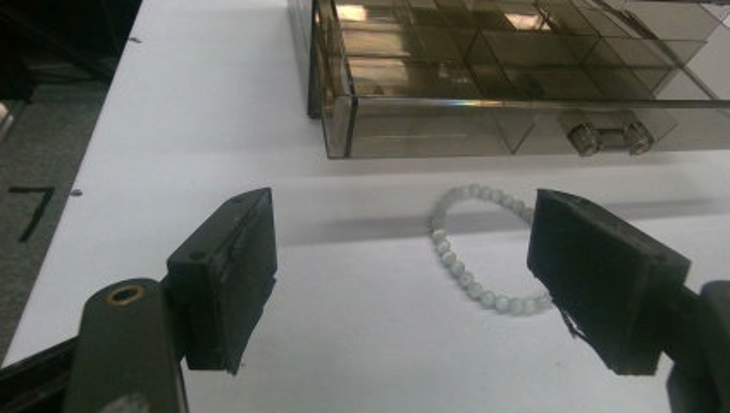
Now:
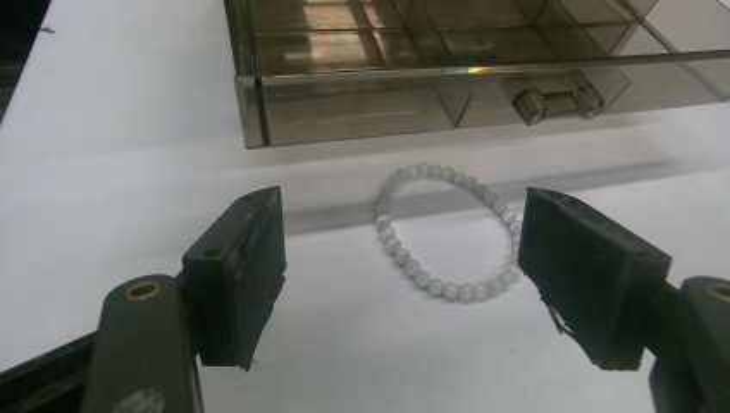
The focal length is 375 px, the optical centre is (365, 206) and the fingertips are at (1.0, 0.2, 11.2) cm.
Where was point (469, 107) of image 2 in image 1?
[528, 136]
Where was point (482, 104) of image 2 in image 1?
[540, 134]
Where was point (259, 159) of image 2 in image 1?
[327, 169]
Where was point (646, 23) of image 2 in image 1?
[687, 69]
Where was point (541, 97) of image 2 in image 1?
[596, 131]
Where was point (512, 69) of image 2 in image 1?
[569, 105]
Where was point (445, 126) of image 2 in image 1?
[502, 152]
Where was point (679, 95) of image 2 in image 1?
[720, 139]
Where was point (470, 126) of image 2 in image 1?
[527, 154]
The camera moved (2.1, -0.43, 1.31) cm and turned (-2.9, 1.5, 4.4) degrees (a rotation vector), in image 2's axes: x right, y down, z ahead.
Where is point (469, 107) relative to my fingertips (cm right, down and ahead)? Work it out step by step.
Same point in image 1: (528, 136)
Lens distortion: small
Corrected for the turn = (528, 136) rotated by (2.9, -1.5, -4.4) degrees = (512, 105)
Disparity in x = 512 - 469 = 43 px
Pixels from centre = 512 - 365 = 147 px
Depth = (focal length * move right - pixels from centre * move ahead) / disparity = (375 * 2.1 - 147 * 1.31) / 43 = (787.5 - 192.57) / 43 = 594.93 / 43 = 13.8 cm
Right of the camera = (x - centre x) * depth / focal length = (469 - 365) * 13.8 / 375 = 3.8 cm
Down from the camera = (y - centre y) * depth / focal length = (107 - 206) * 13.8 / 375 = -3.6 cm
From the fingertips = (right, down, depth) - fingertips = (3.8, -3.6, 13.8) - (1.0, 0.2, 11.2) = (2.8, -3.8, 2.6) cm
Between the fingers? no
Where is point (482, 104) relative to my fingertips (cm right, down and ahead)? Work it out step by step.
Same point in image 1: (540, 134)
Lens distortion: small
Corrected for the turn = (540, 134) rotated by (2.9, -1.5, -4.4) degrees = (523, 102)
Disparity in x = 523 - 482 = 41 px
Pixels from centre = 523 - 365 = 158 px
Depth = (focal length * move right - pixels from centre * move ahead) / disparity = (375 * 2.1 - 158 * 1.31) / 41 = (787.5 - 206.98) / 41 = 580.52 / 41 = 14.2 cm
Right of the camera = (x - centre x) * depth / focal length = (482 - 365) * 14.2 / 375 = 4.4 cm
Down from the camera = (y - centre y) * depth / focal length = (104 - 206) * 14.2 / 375 = -3.9 cm
From the fingertips = (right, down, depth) - fingertips = (4.4, -3.9, 14.2) - (1.0, 0.2, 11.2) = (3.4, -4.1, 3.0) cm
Between the fingers? no
